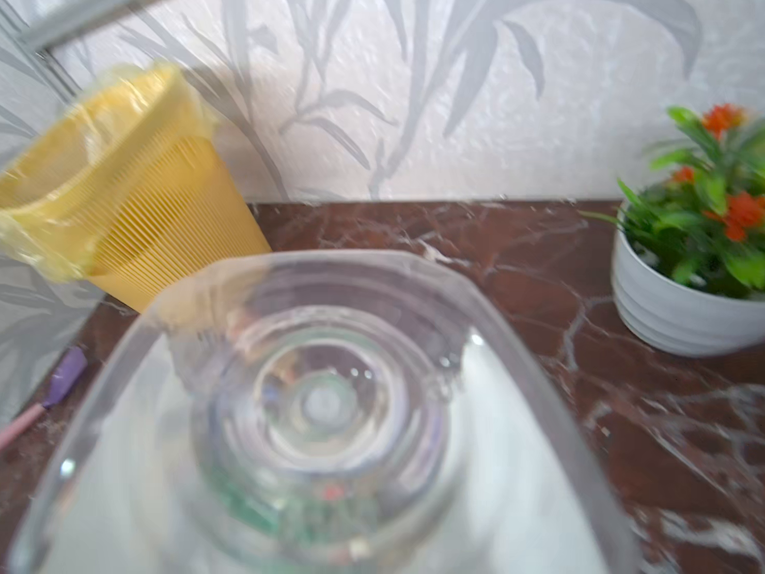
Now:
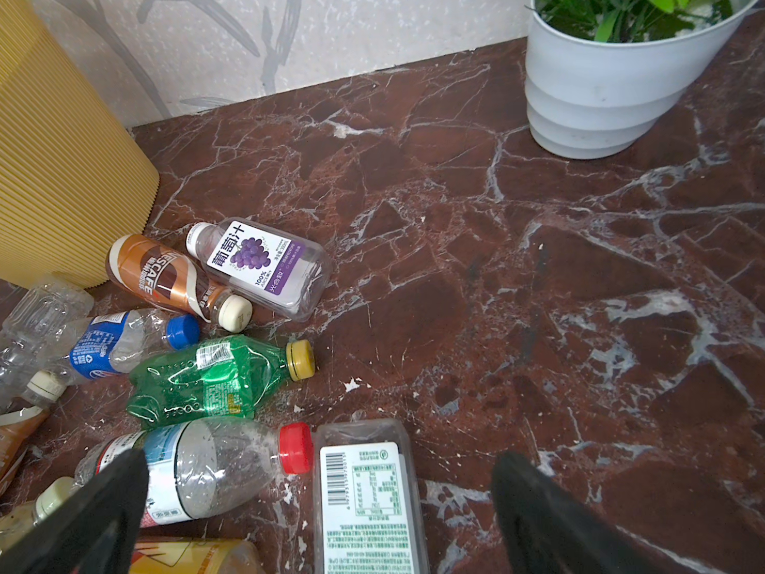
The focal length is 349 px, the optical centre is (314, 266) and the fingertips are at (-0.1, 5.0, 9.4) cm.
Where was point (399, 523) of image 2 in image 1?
out of view
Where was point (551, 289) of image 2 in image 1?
[607, 480]
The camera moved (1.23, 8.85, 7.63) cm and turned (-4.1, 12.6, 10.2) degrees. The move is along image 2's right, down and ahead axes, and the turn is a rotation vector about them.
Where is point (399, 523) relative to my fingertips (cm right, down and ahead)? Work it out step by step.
In image 1: out of view, so can't triangulate
Estimated depth ≈ 20.8 cm
Right of the camera ≈ 5.1 cm
Down from the camera ≈ 14.3 cm
Offset = (right, down, depth) - fingertips = (5.1, 14.3, 20.8) - (-0.1, 5.0, 9.4) = (5.2, 9.3, 11.4) cm
Between the fingers? no
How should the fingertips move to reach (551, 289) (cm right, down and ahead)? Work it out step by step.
In image 1: (607, 480)
Lens distortion: small, but non-square pixels can throw off triangulation
Estimated depth ≈ 28.0 cm
Right of the camera = (x - centre x) × depth / focal length = (551 - 314) × 28.0 / 349 = 19.0 cm
Down from the camera = (y - centre y) × depth / focal length = (289 - 266) × 28.0 / 349 = 1.8 cm
Offset = (right, down, depth) - fingertips = (19.0, 1.8, 28.0) - (-0.1, 5.0, 9.4) = (19.1, -3.2, 18.6) cm
Between the fingers? no
